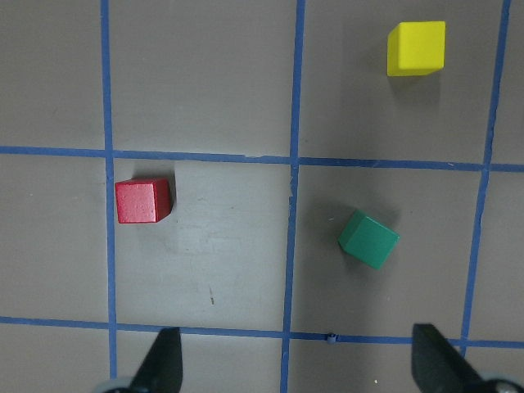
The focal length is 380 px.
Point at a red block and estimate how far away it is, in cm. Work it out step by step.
Location: (142, 198)
Edge pixels: (116, 202), (170, 199)
Size in pixels = √((170 − 116)² + (202 − 199)²) = 54 px
Real size ≈ 6.5 cm
Distance from the camera = focal length × real size / size in pixels = 380 × 6.5 / 54 = 45.7 cm
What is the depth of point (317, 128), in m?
0.47
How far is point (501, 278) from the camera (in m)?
0.50
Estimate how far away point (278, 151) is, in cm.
48.1
